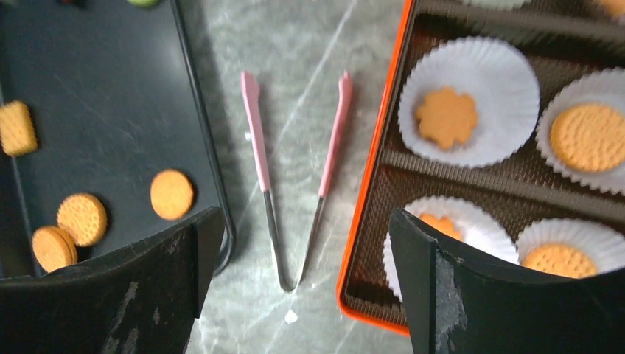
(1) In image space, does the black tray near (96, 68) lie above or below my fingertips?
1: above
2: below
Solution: 1
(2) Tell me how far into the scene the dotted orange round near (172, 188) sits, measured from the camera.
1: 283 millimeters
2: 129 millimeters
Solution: 1
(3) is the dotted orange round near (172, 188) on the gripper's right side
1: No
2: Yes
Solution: 1
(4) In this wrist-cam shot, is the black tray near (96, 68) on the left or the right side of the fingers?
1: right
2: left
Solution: 2
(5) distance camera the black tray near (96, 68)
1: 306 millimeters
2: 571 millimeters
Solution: 1
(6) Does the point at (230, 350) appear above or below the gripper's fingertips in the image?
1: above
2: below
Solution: 2
